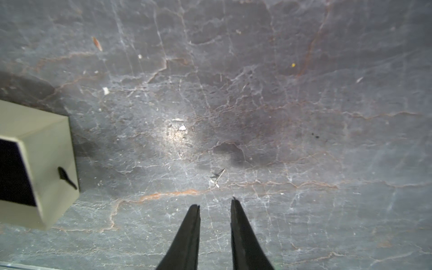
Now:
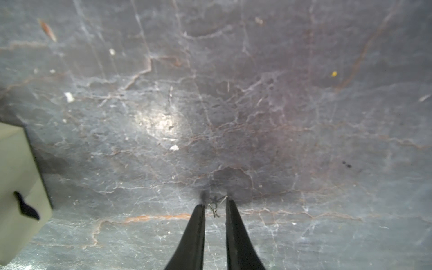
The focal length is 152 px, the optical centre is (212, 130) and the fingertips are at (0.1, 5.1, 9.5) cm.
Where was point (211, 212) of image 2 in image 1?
[212, 186]
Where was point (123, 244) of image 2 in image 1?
[137, 225]
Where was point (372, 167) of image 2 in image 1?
[335, 137]
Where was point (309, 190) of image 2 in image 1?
[290, 160]
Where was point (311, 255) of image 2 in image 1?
[301, 227]
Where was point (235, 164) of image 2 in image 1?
[229, 140]
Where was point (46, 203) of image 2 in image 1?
[76, 182]
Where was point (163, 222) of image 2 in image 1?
[172, 199]
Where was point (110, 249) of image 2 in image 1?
[124, 232]
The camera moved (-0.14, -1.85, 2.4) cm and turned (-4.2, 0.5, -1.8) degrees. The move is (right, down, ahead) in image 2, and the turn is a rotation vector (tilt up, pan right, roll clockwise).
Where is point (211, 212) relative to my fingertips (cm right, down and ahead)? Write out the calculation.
In image 1: (212, 186)
Lens distortion: small
Without the rotation = (212, 186) rotated by (4.2, -0.5, 1.8) degrees = (209, 174)
Parallax in y = 174 - 212 = -38 px
Pixels from centre = 174 - 130 = 44 px
Depth = (focal length × move down - pixels from centre × move ahead) / parallax = (152 × (-1.85) - 44 × 2.4) / (-38) = (-281.2 - 105.6) / (-38) = -386.8 / (-38) = 10.2 cm
Right of the camera ≈ -0.1 cm
Down from the camera ≈ 5.2 cm
From the fingertips = (right, down, depth) - fingertips = (-0.1, 5.2, 10.2) - (0.1, 5.1, 9.5) = (-0.2, 0.1, 0.7) cm
Is that point where the fingertips would close? maybe
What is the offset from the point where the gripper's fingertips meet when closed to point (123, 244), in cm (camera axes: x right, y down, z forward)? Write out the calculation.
In image 1: (137, 225)
Lens distortion: small
Without the rotation = (137, 225) rotated by (4.2, -0.5, 1.8) degrees = (136, 208)
Parallax in y = 208 - 244 = -36 px
Pixels from centre = 208 - 130 = 78 px
Depth = (focal length × move down - pixels from centre × move ahead) / parallax = (152 × (-1.85) - 78 × 2.4) / (-36) = (-281.2 - 187.2) / (-36) = -468.4 / (-36) = 13.0 cm
Right of the camera ≈ -7.6 cm
Down from the camera ≈ 9.2 cm
From the fingertips = (right, down, depth) - fingertips = (-7.6, 9.2, 13.0) - (0.1, 5.1, 9.5) = (-7.7, 4.1, 3.5) cm
Is that point where the fingertips would close? no
